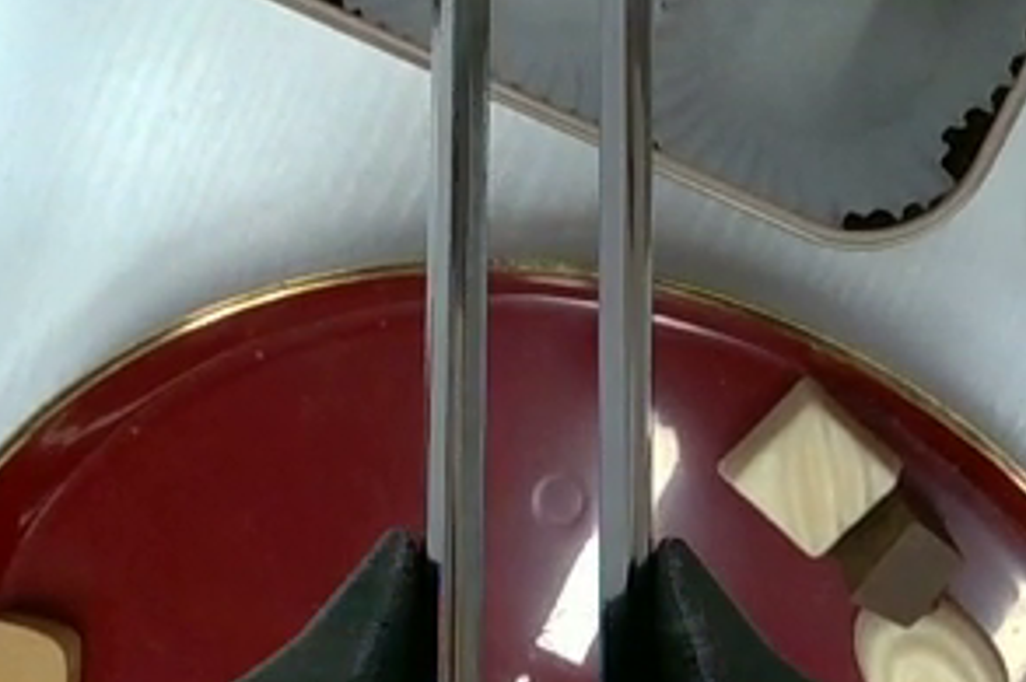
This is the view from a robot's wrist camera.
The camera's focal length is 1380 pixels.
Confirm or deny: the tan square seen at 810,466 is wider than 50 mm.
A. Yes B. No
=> B.
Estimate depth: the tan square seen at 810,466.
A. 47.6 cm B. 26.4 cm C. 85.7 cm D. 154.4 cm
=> B.
